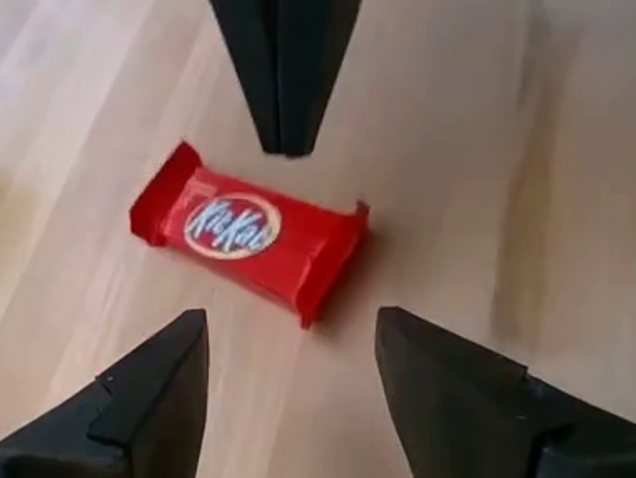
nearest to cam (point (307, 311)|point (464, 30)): point (307, 311)
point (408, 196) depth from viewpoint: 157 mm
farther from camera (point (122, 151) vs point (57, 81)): point (57, 81)
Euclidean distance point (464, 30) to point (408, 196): 61 mm
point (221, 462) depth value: 140 mm
